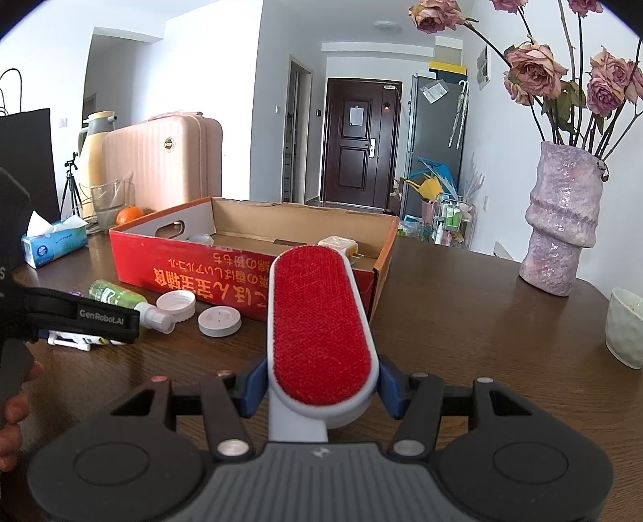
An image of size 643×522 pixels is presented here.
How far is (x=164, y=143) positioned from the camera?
49.0 centimetres

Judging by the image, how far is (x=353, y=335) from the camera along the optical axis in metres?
0.134

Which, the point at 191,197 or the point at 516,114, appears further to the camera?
the point at 516,114

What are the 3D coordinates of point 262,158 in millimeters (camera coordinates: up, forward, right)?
(1384, 2898, -633)

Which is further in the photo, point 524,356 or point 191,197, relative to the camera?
point 191,197

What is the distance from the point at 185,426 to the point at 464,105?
10.311 feet

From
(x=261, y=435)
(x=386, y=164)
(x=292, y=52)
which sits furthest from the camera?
(x=386, y=164)

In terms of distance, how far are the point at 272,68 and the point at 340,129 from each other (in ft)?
6.374

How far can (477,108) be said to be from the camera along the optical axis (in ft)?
6.087

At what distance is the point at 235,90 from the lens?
2348 millimetres

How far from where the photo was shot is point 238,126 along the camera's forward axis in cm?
251.5

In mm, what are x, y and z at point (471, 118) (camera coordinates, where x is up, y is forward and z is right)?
(1517, 2079, 1316)

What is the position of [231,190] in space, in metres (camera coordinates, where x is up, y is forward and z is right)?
(1.013, 2.829, -0.921)

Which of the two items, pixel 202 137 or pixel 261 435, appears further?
pixel 202 137

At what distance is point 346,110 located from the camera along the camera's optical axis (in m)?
4.085

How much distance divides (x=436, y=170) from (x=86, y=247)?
2473 millimetres

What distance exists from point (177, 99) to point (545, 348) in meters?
3.613

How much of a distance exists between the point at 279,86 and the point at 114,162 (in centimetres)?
297.4

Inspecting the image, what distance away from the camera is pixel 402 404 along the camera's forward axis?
0.091m

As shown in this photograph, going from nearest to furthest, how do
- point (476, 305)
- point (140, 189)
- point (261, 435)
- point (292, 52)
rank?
point (261, 435) < point (476, 305) < point (140, 189) < point (292, 52)

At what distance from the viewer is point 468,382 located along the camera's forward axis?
0.218 metres

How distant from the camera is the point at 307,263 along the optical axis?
0.180 meters

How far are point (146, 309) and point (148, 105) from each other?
3.786 metres
